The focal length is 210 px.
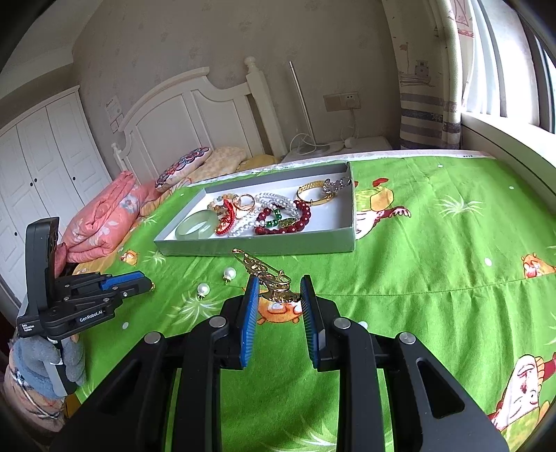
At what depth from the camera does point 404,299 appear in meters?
0.147

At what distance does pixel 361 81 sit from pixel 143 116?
143.6cm

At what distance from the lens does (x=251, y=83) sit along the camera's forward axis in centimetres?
89.0

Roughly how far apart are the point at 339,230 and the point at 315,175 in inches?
6.90

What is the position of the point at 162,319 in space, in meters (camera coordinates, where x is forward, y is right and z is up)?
(0.205, -0.135, -0.103)

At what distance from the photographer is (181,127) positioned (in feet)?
3.828

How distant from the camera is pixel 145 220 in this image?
449 mm

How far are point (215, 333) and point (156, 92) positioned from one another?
1.544m

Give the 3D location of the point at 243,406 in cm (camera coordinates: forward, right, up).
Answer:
(11.5, -2.7, -12.9)

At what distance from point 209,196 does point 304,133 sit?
0.811m

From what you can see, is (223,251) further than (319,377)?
Yes

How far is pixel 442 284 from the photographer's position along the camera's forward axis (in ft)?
0.459

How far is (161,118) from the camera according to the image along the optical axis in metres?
1.149

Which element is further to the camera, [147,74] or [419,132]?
[147,74]

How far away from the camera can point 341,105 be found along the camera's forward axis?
2.953ft

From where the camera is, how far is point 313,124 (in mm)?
1003

